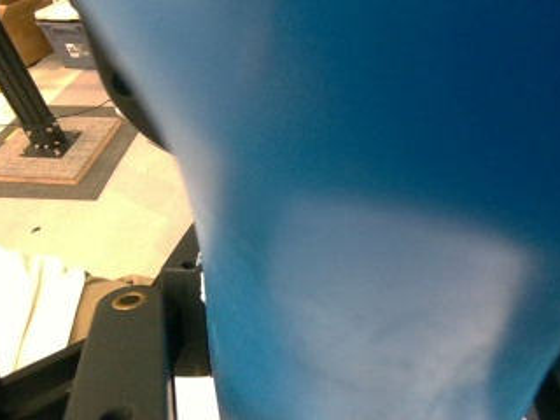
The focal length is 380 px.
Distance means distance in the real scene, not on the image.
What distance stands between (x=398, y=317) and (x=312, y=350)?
17 mm

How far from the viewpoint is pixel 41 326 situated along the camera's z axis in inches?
12.97

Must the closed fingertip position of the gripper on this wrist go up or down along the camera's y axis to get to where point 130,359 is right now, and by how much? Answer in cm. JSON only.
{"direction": "down", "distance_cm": 1.8}

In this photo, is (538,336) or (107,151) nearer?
(538,336)

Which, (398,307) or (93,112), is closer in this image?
(398,307)

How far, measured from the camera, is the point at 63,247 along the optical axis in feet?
4.03

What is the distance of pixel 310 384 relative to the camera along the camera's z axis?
2.87 inches

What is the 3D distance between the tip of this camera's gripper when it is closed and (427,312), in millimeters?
54

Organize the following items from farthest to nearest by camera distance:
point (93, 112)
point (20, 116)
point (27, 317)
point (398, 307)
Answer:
point (93, 112), point (20, 116), point (27, 317), point (398, 307)

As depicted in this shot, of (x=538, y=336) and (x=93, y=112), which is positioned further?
(x=93, y=112)

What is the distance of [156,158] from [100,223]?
0.37m

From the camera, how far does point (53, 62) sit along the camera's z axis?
229.5 cm

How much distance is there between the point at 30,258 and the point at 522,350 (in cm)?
44.0

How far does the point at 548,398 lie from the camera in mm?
66

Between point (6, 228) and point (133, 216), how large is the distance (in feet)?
1.41

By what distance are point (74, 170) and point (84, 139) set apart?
21.2cm

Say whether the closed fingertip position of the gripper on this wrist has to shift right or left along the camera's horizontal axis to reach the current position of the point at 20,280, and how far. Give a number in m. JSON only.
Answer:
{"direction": "left", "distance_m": 0.248}

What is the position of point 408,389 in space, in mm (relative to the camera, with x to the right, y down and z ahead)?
(24, 34, 70)

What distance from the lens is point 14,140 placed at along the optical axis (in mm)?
1665

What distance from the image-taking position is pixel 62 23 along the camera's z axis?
2.06 metres

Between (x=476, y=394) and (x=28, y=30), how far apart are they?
277.4cm

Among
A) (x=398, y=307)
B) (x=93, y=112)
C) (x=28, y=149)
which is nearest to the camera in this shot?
(x=398, y=307)

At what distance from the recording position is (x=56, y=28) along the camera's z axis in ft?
6.87

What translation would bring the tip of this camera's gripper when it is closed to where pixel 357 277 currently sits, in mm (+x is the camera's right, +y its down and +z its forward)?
(-1, 4, -53)

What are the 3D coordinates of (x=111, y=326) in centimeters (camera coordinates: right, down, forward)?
(-3.1, 2.2, 7.1)

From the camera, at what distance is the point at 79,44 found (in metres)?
2.12

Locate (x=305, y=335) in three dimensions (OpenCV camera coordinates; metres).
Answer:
(0.005, 0.022, 0.067)
